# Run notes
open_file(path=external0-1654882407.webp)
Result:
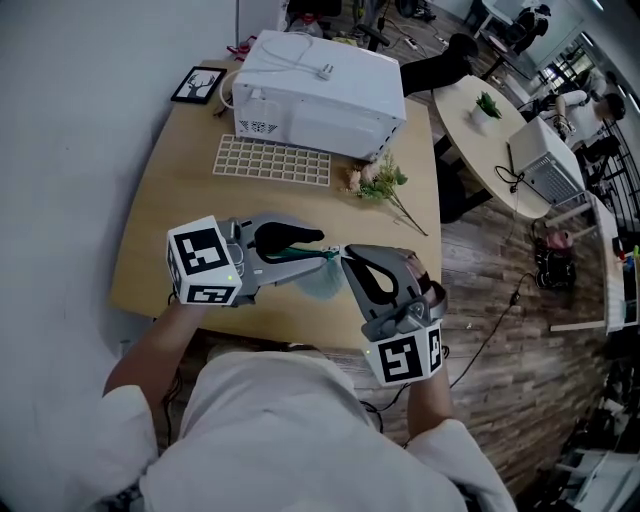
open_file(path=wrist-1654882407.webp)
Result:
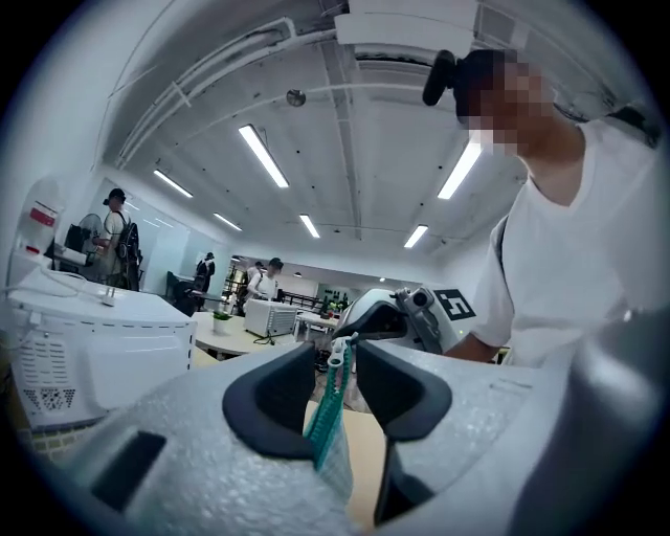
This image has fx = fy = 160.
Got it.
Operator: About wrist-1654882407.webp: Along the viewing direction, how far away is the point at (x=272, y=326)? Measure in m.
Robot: 1.2
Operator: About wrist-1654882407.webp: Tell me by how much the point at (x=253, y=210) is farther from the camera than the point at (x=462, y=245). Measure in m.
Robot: 1.7
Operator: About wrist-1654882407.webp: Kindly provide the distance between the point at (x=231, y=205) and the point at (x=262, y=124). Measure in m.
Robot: 3.9
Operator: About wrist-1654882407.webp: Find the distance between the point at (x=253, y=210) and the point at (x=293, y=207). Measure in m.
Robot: 1.8
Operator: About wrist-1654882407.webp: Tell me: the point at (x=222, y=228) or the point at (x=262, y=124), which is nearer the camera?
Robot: point at (x=262, y=124)
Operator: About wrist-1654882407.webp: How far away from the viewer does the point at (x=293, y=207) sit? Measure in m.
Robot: 4.7
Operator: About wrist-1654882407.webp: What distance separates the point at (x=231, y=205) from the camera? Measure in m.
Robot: 5.0
